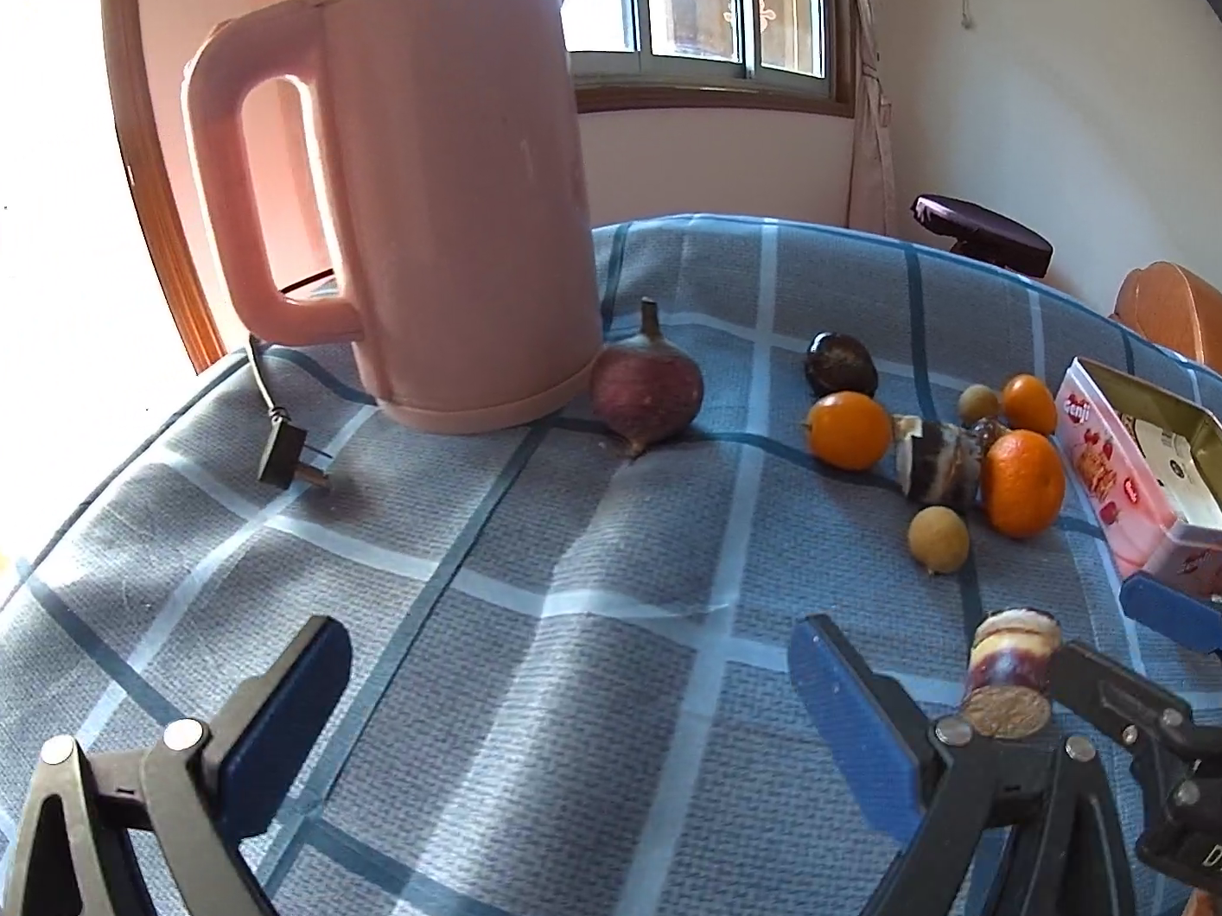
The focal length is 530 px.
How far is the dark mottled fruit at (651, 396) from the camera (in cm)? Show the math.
Physical size ≈ 4.8 cm
Opposite edges: (616, 343), (676, 433)
Size in pixels = √((676 - 616)² + (433 - 343)²) = 108 px
Depth = focal length · physical size / size in pixels = 530 · 4.8 / 108 = 23.6 cm
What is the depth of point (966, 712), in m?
0.115
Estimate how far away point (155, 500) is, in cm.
20.5
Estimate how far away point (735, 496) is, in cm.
20.6
